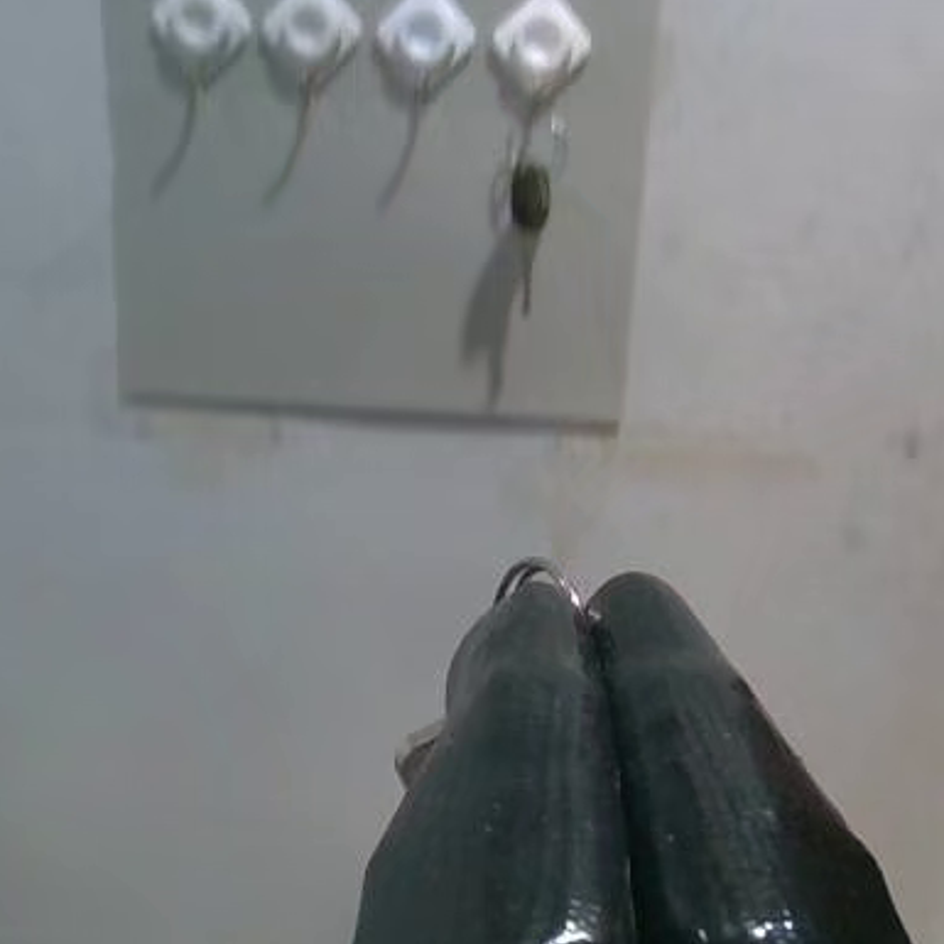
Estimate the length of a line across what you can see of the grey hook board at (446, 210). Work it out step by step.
Real span ≈ 28.7 cm
Opposite edges: (114, 210), (638, 210)
Apparent span = 638 - 114 = 524 px
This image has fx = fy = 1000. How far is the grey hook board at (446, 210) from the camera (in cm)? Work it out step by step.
Depth = focal length × real span / apparent span = 1000 × 28.7 / 524 = 54.8 cm
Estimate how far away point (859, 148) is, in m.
0.543
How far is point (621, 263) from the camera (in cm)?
55.3
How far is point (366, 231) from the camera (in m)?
0.545
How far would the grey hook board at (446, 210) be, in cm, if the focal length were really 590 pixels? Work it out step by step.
Depth = focal length × real span / apparent span = 590 × 28.7 / 524 = 32.3 cm
